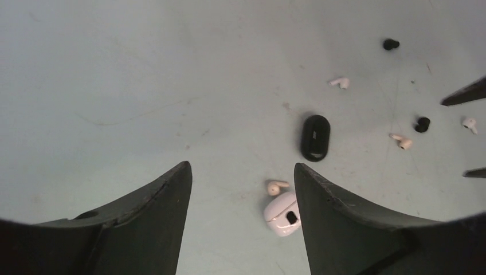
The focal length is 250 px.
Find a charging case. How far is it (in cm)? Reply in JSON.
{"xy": [281, 213], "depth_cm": 29.9}
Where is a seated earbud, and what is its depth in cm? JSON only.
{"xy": [470, 121], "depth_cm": 41.1}
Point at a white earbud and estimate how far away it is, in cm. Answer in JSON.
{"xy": [274, 186], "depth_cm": 31.9}
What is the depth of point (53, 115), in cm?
29.3
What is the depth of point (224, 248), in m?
0.302
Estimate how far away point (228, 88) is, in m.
0.345
